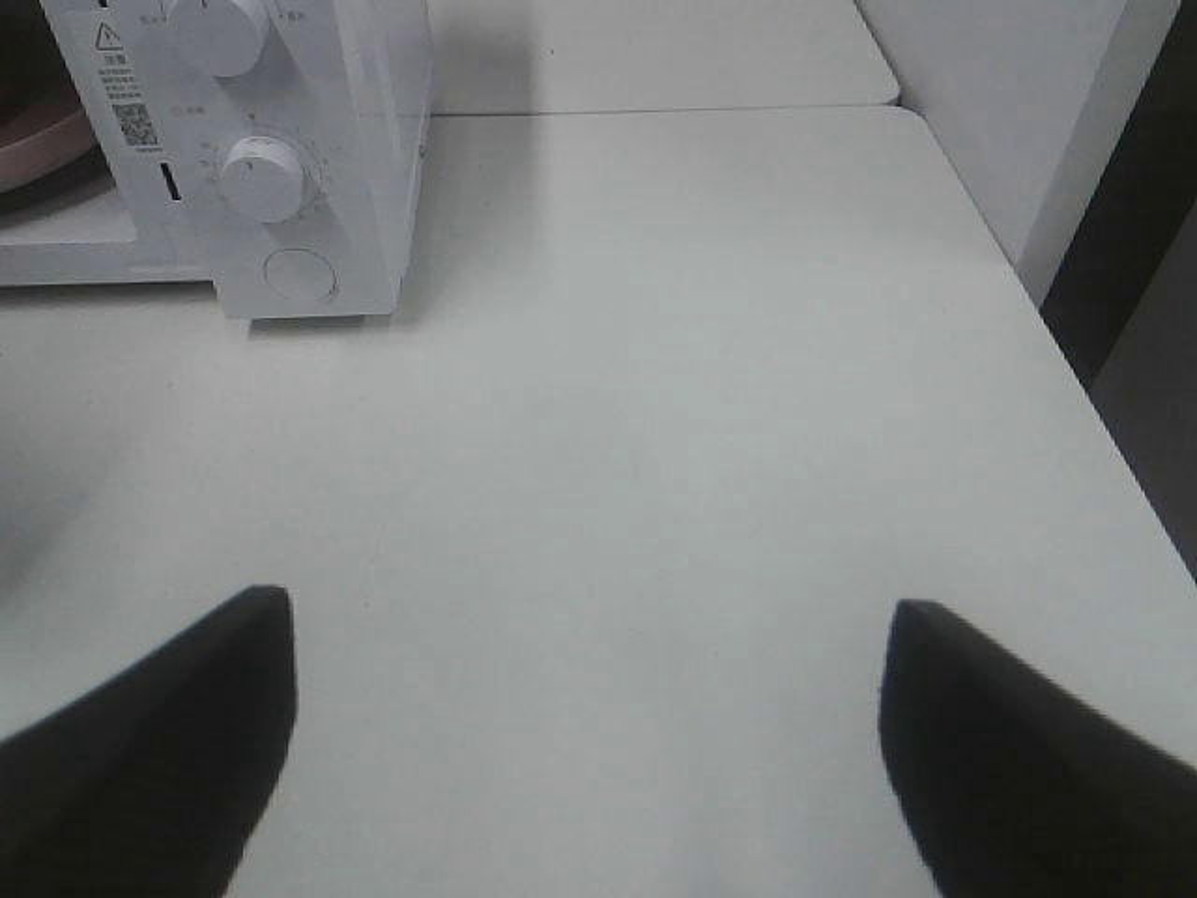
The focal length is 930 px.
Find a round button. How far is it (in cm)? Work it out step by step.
Position in the image: (217, 36)
Endpoints: (171, 38), (264, 38)
Size in pixels = 264 − 171 = 93 px
Physical size ≈ 3.7 cm
Depth = focal length × physical size / size in pixels = 930 × 3.7 / 93 = 37.0 cm
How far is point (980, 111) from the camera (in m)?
0.609
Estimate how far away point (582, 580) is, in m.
0.407
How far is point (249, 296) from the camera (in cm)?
49.9
